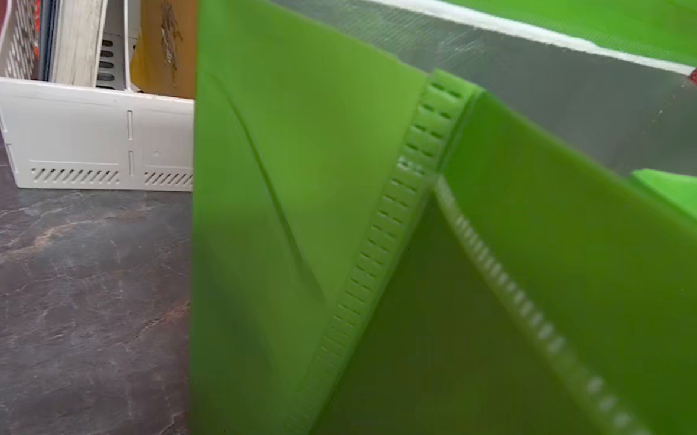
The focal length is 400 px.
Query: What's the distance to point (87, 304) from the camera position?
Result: 271 millimeters
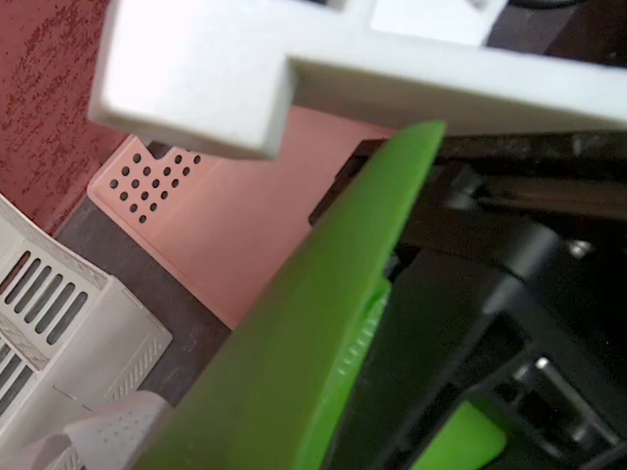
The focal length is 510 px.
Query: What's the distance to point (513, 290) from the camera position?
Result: 99 millimeters
